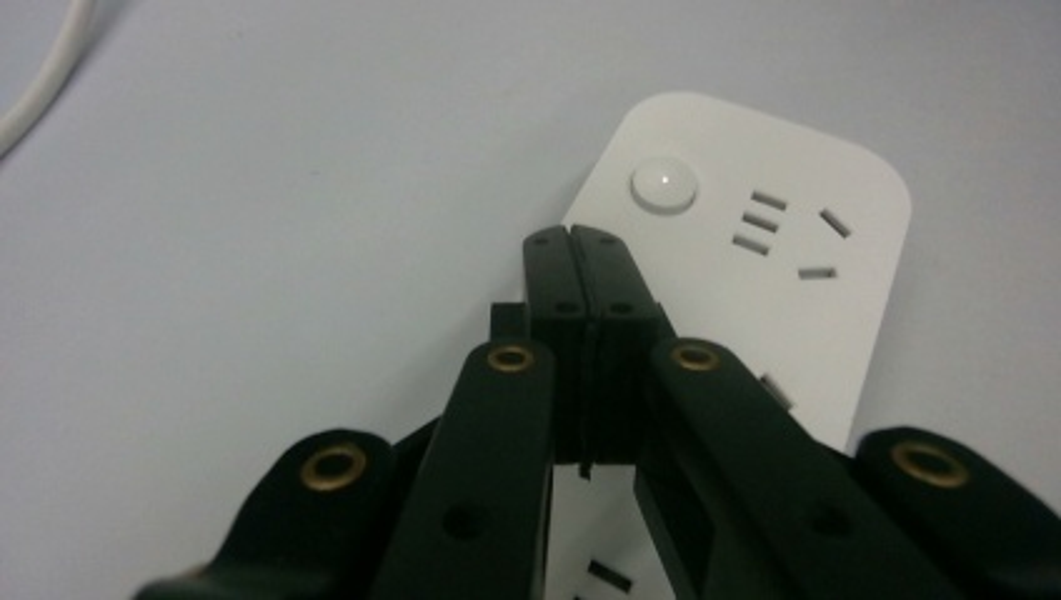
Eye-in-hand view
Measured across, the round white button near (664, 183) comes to 1.5 cm.
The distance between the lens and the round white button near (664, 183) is 12.3 cm.
